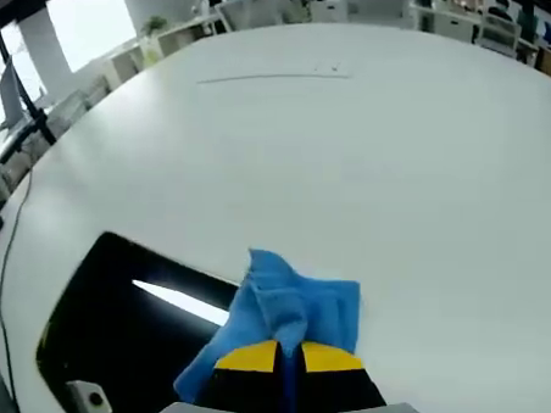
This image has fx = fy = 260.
Which has the lower depth value, the bunched blue cleaning cloth located at (288,313) or the white counter located at (422,173)? Closer: the bunched blue cleaning cloth
How far do you reckon the bunched blue cleaning cloth located at (288,313) is from the white counter located at (422,173)? 6.6in
the depth at the point at (260,129)? About 10.9in.
Who's closer to the camera, the point at (317,17) or the point at (395,331)? Pretty sure it's the point at (395,331).
Check: the point at (227,26) nearer than 30in to camera? no
Can you tell how far the point at (183,46) is from the camera? It's 122.6in away.
Ranking the point at (351,52) and the point at (262,245) by distance from the camera, which comes out farther? The point at (351,52) is farther.
What is the direct line distance between the point at (183,46) and the point at (227,26)? I'd say 85.0in.
